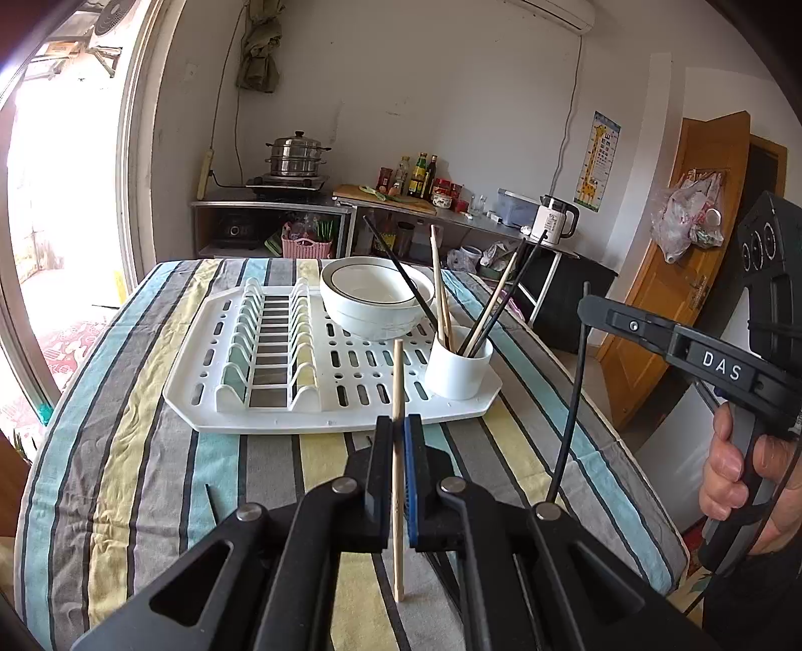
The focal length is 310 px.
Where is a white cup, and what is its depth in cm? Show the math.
Pixel: (452, 376)
Endpoints: (429, 358), (484, 373)
Apparent span = sqrt((484 - 429)^2 + (373 - 358)^2) = 57 px
True span: about 6.4 cm
Depth = focal length * true span / apparent span = 310 * 6.4 / 57 = 34.8 cm
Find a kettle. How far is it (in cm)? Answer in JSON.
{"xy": [552, 213], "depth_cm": 121.2}
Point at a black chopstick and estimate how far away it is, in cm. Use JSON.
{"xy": [494, 317], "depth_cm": 34.7}
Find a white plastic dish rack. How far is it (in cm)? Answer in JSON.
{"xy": [263, 362], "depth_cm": 33.9}
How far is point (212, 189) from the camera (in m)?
1.15
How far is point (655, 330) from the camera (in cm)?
11.6
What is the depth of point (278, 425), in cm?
26.7
